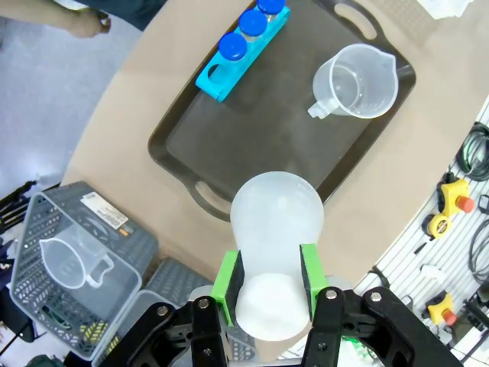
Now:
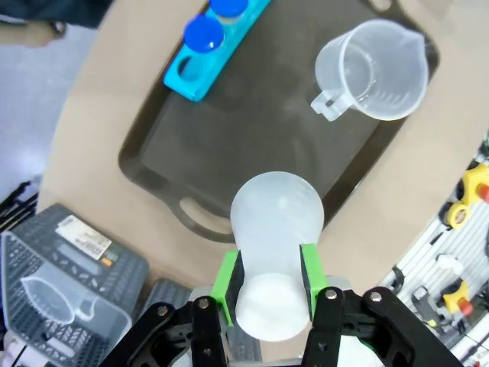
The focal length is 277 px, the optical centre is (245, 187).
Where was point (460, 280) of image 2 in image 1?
[444, 292]
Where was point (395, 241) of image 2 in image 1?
[378, 238]
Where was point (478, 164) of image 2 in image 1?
[458, 179]
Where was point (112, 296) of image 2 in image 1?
[127, 258]
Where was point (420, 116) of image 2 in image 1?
[399, 127]
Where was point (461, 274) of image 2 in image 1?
[445, 286]
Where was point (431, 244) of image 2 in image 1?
[415, 253]
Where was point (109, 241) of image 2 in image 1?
[126, 218]
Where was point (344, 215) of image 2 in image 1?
[332, 208]
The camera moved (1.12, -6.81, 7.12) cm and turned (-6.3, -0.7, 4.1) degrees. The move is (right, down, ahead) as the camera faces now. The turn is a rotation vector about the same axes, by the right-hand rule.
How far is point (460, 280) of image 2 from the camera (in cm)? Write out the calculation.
In image 1: (444, 292)
Lens distortion: too large to triangulate
Depth ≈ 61.3 cm
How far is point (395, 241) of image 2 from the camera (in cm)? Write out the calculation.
In image 1: (378, 238)
Lens distortion: too large to triangulate
Depth ≈ 41.7 cm
